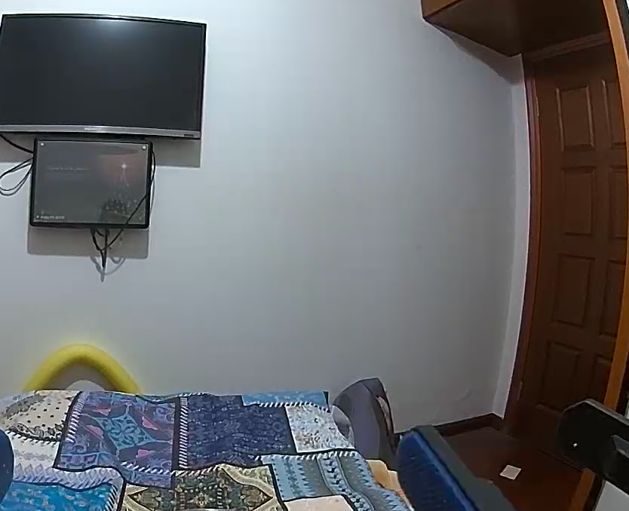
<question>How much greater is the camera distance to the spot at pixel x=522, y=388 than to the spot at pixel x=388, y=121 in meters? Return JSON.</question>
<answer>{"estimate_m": 0.31}</answer>
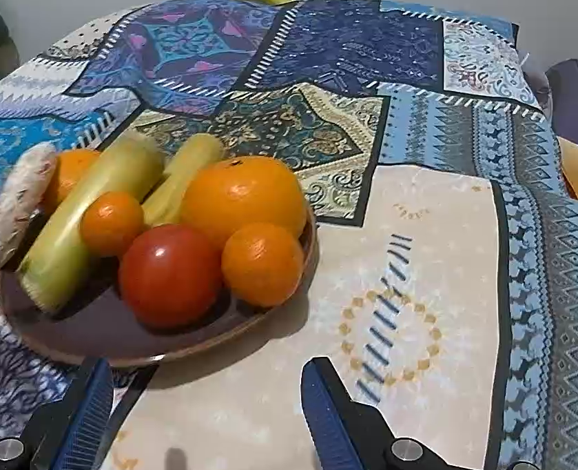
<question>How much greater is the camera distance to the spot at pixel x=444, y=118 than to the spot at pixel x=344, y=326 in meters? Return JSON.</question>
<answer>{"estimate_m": 0.16}</answer>
